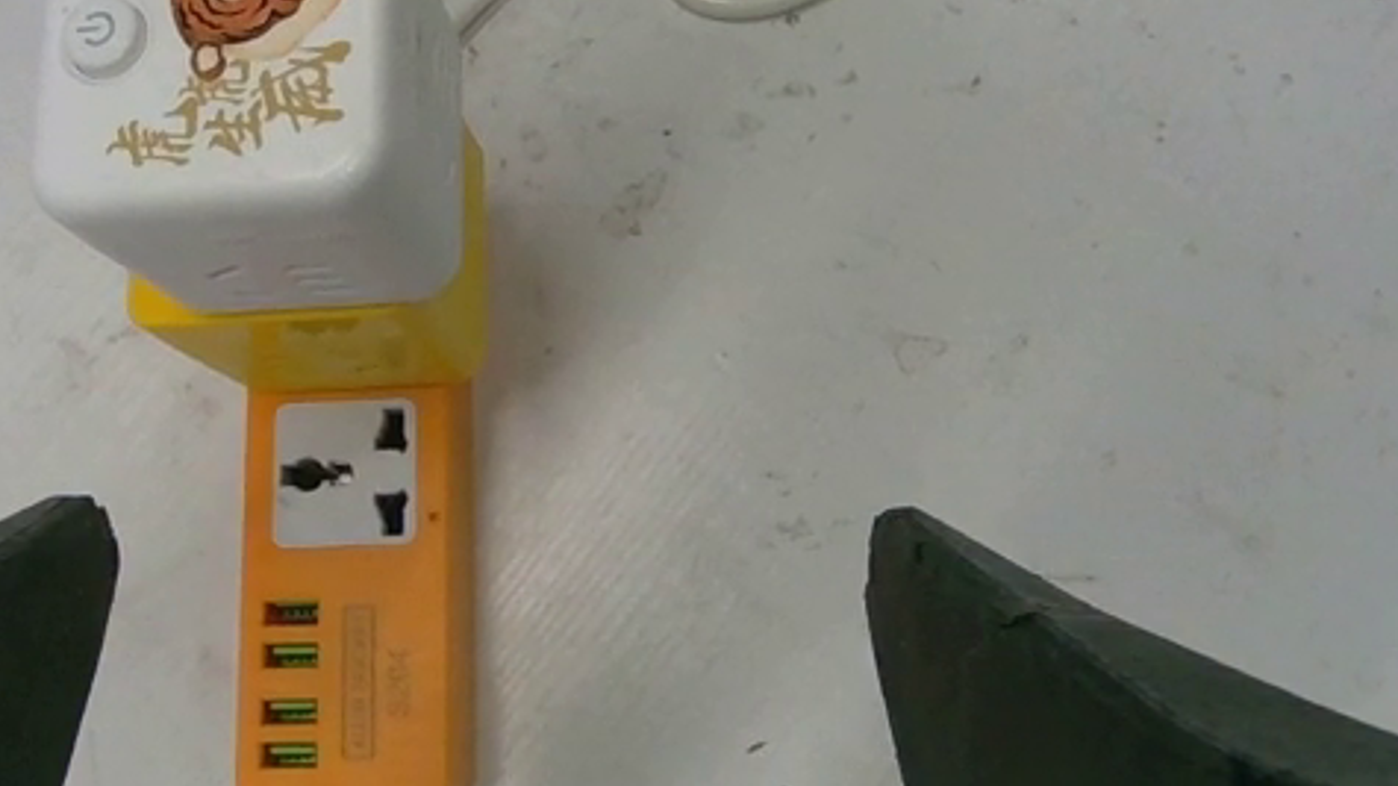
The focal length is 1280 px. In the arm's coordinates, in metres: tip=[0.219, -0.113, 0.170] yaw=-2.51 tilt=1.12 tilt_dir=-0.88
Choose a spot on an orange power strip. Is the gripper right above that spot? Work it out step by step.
Orange power strip: at (357, 469)
Going straight down, the gripper lands at: (595, 609)
Gap right in the picture ≈ -0.053 m
Gap up in the picture ≈ 0.030 m
Picture right, in the arm's axes = (cos(yaw), sin(yaw)) = (cos(-2.51), sin(-2.51)) = (-0.807, -0.590)
Picture up, in the arm's axes = (-sin(yaw), cos(yaw)) = (0.590, -0.807)
Move = gap right * picture right + gap up * picture up = -0.053 * (-0.807, -0.590) + 0.030 * (0.590, -0.807) = (0.060, 0.007) m
Target = tip + move = (0.219, -0.113) + (0.060, 0.007) = (0.279, -0.106) m
Distance to move = sqrt(0.060^2 + 0.007^2) = 0.060 m
Lined up (within 0.02 m)? 0.060 >= 0.02, so no
